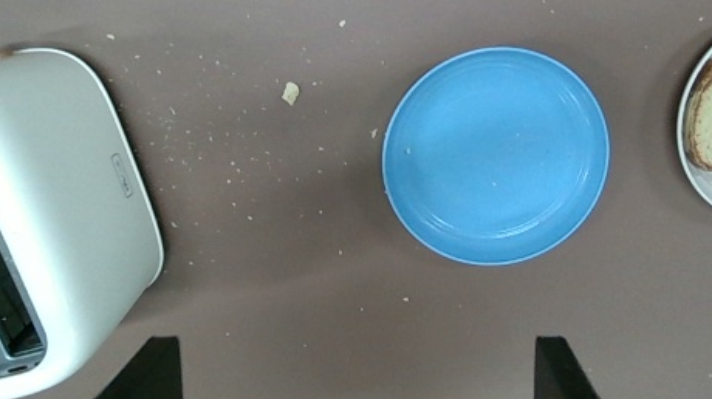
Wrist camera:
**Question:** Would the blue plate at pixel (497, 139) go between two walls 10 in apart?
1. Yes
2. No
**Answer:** 1

